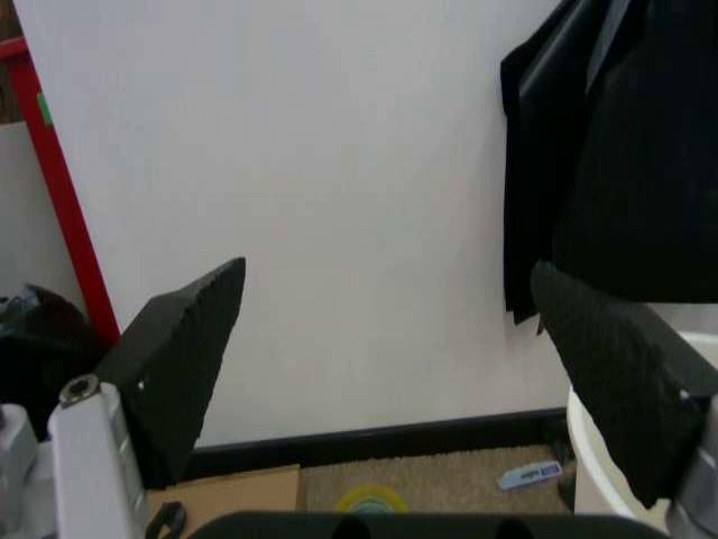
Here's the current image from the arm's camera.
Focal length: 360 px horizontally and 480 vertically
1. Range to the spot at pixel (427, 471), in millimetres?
627 millimetres
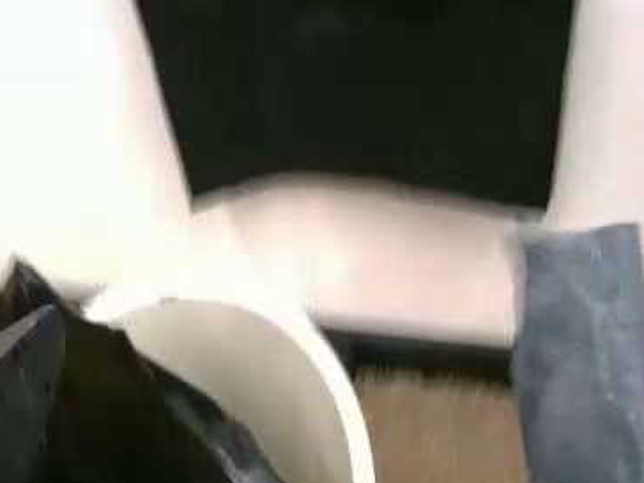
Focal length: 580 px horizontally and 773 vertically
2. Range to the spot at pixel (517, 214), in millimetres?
468 millimetres
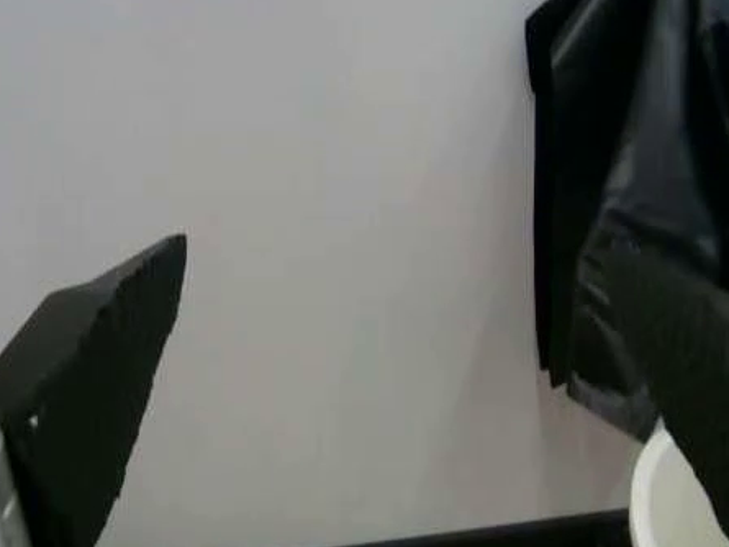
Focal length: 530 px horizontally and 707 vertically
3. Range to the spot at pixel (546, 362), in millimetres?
543 millimetres
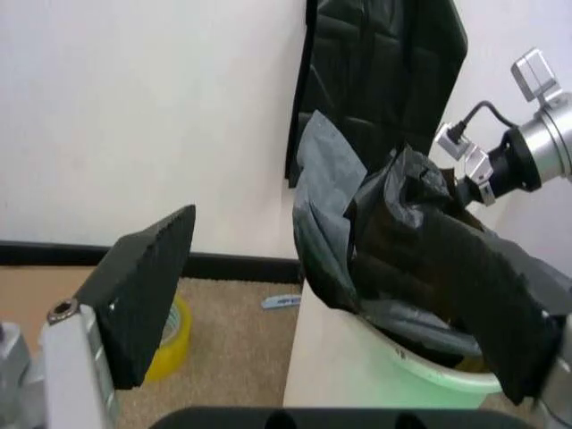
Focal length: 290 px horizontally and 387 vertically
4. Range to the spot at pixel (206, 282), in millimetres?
650 millimetres
